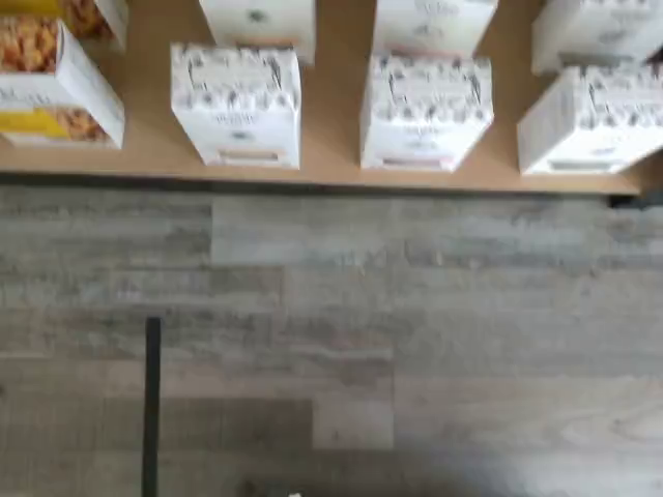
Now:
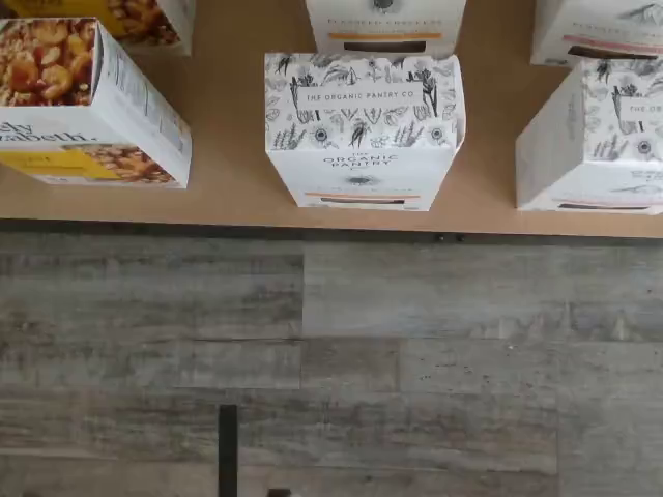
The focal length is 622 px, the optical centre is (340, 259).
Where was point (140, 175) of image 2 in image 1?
[86, 134]
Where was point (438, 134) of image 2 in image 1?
[283, 101]
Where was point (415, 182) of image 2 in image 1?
[278, 138]
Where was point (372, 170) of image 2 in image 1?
[246, 127]
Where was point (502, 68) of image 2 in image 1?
[352, 70]
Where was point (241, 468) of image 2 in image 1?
[162, 362]
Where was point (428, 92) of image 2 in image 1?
[275, 72]
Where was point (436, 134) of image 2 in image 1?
[282, 101]
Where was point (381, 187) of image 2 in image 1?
[256, 142]
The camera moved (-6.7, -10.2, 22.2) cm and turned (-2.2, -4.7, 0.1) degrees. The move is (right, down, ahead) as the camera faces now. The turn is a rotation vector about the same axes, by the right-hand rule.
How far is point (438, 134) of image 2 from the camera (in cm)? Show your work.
In image 1: (283, 101)
Lens distortion: small
With the camera's turn undone = (283, 101) rotated by (2.2, 4.7, -0.1) degrees = (334, 76)
Shift in x = 334 - 438 = -104 px
Pixels from centre = 334 - 340 = -6 px
Depth = (focal length · move right - pixels from centre · move ahead) / shift = (622 · (-6.7) - (-6) · 22.2) / (-104) = (-4167.4 - (-133.2)) / (-104) = -4034.2 / (-104) = 38.8 cm
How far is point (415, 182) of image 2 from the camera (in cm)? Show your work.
In image 1: (278, 138)
Lens distortion: small
With the camera's turn undone = (278, 138) rotated by (2.2, 4.7, -0.1) degrees = (329, 114)
Shift in x = 329 - 415 = -86 px
Pixels from centre = 329 - 340 = -11 px
Depth = (focal length · move right - pixels from centre · move ahead) / shift = (622 · (-6.7) - (-11) · 22.2) / (-86) = (-4167.4 - (-244.2)) / (-86) = -3923.2 / (-86) = 45.6 cm
